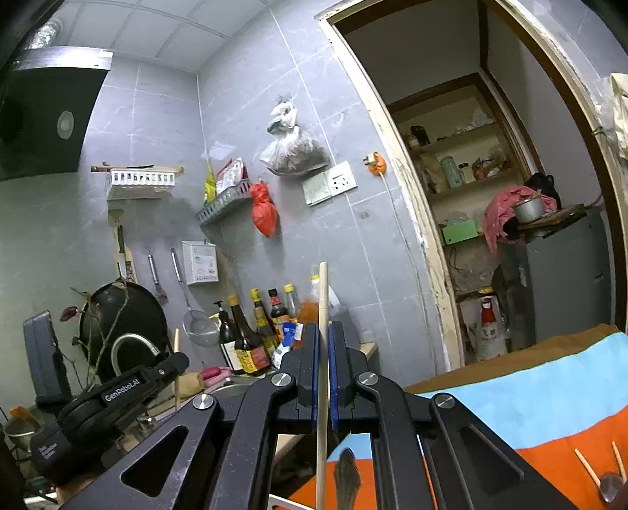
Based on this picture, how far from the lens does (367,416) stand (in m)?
0.07

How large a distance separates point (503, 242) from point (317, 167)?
1.05m

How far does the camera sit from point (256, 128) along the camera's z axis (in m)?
0.88

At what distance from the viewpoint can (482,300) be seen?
147.3 centimetres

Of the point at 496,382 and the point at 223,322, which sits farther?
the point at 223,322

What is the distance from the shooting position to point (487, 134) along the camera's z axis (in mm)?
1466

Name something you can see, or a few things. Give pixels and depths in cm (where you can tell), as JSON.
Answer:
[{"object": "paler chopstick", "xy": [324, 301]}, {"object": "spoon", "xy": [611, 486]}, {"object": "doorway", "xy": [500, 195], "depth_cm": 128.8}, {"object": "white basket", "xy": [145, 179], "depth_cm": 67.2}]

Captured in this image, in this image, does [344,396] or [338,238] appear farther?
[338,238]

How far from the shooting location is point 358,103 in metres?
0.67

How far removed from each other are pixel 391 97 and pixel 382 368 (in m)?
2.00

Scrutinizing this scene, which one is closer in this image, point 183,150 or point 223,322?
point 223,322

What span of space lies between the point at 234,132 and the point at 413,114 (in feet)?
5.11

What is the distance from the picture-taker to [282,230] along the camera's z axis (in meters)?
0.86

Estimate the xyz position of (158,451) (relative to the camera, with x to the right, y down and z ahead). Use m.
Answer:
(-0.043, 0.053, 0.043)

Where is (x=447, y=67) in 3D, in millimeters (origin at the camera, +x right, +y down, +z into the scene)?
(1070, -1548, 1396)

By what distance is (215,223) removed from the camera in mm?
1018

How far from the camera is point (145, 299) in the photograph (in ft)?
2.09

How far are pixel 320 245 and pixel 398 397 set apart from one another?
2.378 feet
